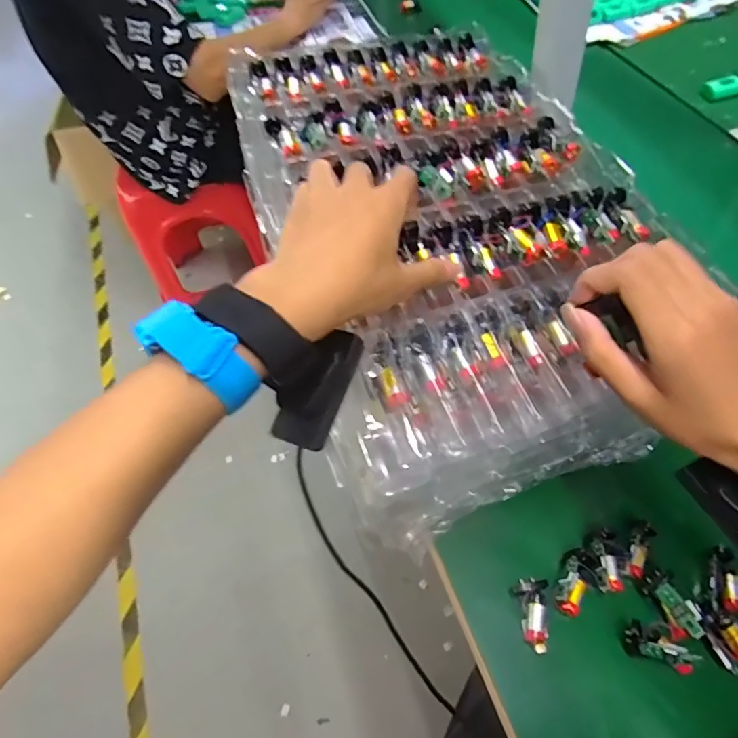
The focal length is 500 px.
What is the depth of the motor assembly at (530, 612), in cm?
42.9
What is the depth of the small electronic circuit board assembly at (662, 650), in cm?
40.8
